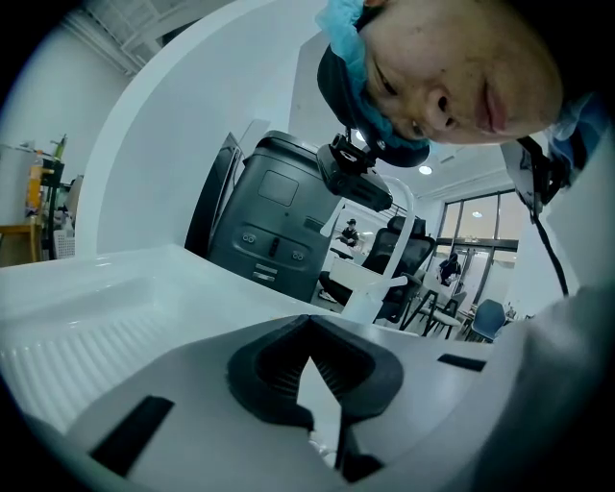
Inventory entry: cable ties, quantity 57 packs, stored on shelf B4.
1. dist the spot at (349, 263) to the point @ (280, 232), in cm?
roughly 42.1 centimeters
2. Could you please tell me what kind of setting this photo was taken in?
A bright indoor room
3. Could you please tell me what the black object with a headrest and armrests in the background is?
It is an office chair.
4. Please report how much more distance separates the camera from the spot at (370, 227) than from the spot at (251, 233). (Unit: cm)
roughly 492.3 centimeters
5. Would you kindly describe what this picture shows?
A fisheye view past a gripper shows a person in a blue hair cover and dark cap leaning in beside a white ridged surface, with a large dark grey case, chairs and tall windows behind.
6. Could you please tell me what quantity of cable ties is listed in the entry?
The entry lists 57 packs of cable ties.
